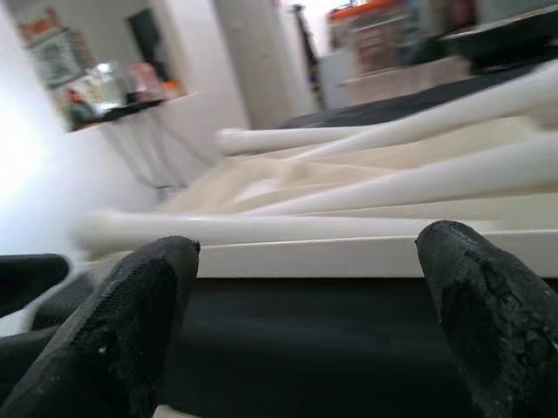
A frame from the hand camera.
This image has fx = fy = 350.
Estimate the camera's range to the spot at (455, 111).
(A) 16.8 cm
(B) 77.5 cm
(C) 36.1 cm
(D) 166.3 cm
(C)
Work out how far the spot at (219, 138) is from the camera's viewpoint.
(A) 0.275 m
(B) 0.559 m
(B)
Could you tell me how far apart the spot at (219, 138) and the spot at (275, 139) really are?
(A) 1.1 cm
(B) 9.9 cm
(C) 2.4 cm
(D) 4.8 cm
(B)
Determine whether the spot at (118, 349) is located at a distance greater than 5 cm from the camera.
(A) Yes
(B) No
(A)
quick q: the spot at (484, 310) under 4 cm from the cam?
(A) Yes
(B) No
(B)
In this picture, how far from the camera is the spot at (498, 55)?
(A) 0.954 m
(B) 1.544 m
(A)
